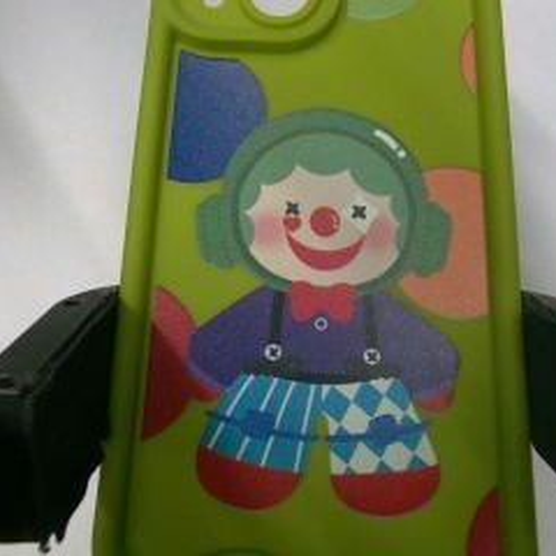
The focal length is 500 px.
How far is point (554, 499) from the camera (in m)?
0.142
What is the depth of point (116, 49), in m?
0.189
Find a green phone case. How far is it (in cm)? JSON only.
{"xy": [318, 288], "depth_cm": 8.4}
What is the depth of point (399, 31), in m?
0.094
